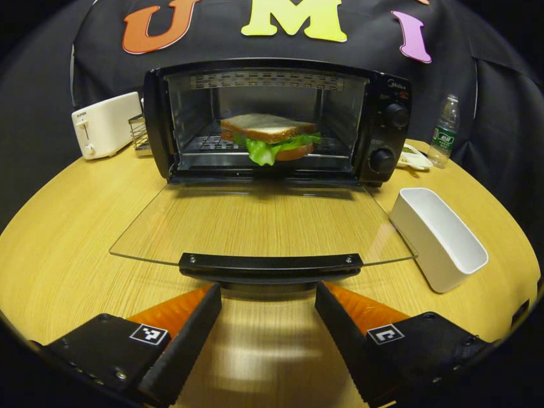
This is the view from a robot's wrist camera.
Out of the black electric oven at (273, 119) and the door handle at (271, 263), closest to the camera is the door handle.
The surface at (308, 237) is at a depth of 222 millimetres.
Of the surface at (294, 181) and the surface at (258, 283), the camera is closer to the surface at (258, 283).
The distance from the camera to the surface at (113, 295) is 141 millimetres.
